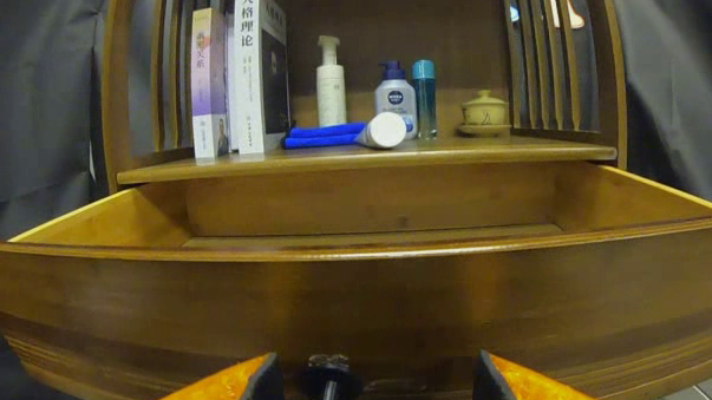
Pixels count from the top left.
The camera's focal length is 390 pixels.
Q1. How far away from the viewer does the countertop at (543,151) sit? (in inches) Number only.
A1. 13

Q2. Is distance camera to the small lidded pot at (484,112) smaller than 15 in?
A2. No.

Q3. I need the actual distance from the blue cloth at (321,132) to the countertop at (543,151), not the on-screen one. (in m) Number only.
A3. 0.30

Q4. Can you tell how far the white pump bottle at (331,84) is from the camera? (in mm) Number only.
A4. 574

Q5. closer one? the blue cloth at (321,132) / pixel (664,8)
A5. blue cloth at (321,132)

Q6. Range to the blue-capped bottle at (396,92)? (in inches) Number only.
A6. 22

